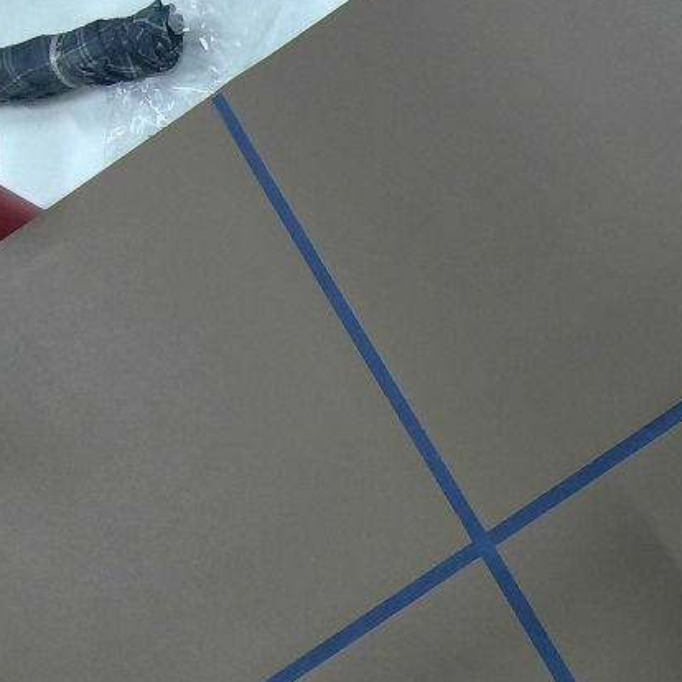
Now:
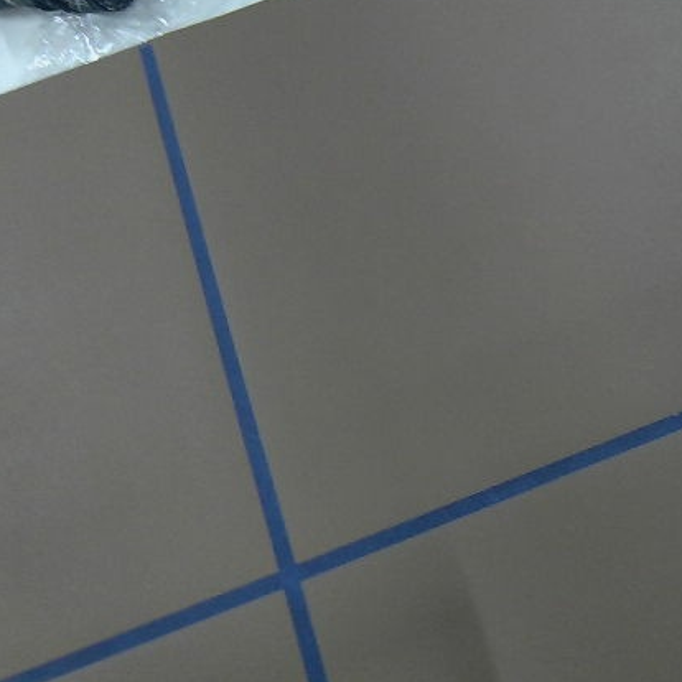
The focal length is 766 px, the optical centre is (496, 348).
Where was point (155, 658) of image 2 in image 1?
[385, 638]
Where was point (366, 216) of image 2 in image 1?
[464, 206]
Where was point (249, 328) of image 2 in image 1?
[386, 333]
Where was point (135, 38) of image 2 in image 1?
[196, 91]
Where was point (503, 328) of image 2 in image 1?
[617, 280]
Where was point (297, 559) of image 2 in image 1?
[486, 528]
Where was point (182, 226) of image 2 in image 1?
[299, 255]
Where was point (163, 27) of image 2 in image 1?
[218, 74]
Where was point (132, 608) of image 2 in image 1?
[352, 600]
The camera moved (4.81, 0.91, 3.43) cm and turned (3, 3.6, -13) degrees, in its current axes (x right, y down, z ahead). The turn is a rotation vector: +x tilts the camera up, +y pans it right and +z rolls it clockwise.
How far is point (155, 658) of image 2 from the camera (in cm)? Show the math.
Match in image 1: (385, 638)
Lens distortion: small
Corrected for the turn = (385, 638) rotated by (-3, -3.6, 13) degrees = (263, 650)
Parallax in x = 263 - 155 = 108 px
Pixels from centre = 263 - 496 = -233 px
Depth = (focal length · move right - pixels from centre · move ahead) / parallax = (766 · 4.81 - (-233) · 3.43) / 108 = (3684.46 - (-799.19)) / 108 = 4483.65 / 108 = 41.5 cm
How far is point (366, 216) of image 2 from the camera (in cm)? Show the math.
Match in image 1: (464, 206)
Lens distortion: small
Corrected for the turn = (464, 206) rotated by (-3, -3.6, 13) degrees = (445, 237)
Parallax in x = 445 - 366 = 79 px
Pixels from centre = 445 - 496 = -51 px
Depth = (focal length · move right - pixels from centre · move ahead) / parallax = (766 · 4.81 - (-51) · 3.43) / 79 = (3684.46 - (-174.93)) / 79 = 3859.39 / 79 = 48.9 cm
